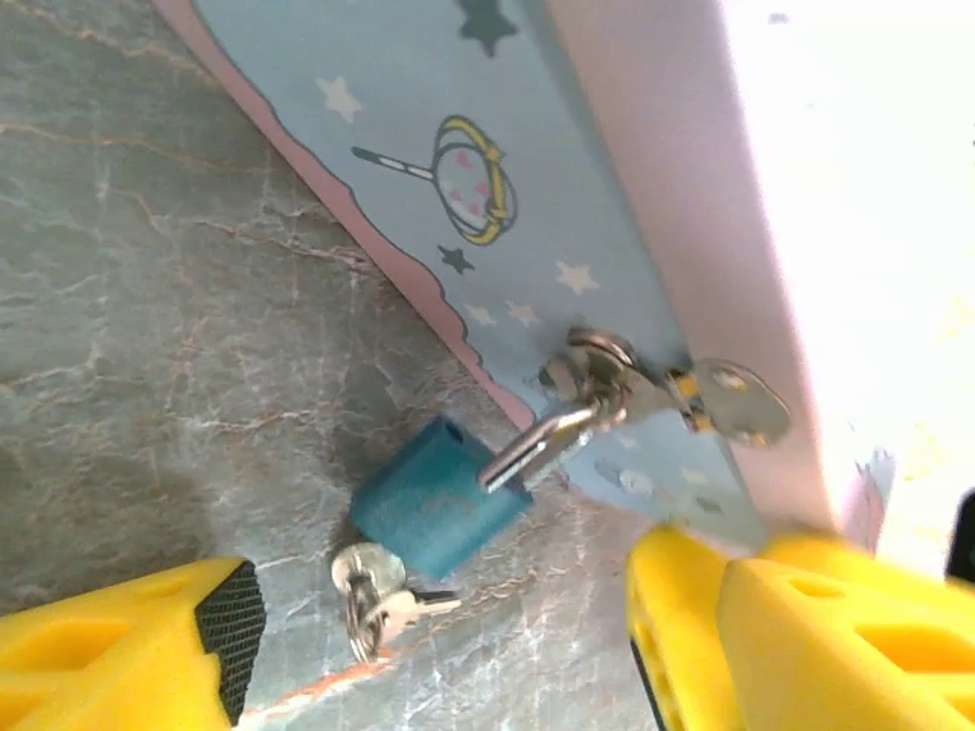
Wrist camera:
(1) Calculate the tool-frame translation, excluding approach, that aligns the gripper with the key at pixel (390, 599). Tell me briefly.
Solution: Move the gripper 2.1 cm left and 2.9 cm down.
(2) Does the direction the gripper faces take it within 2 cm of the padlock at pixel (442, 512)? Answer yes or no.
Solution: Yes.
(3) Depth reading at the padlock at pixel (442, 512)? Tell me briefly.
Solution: I'd say 10.9 cm.
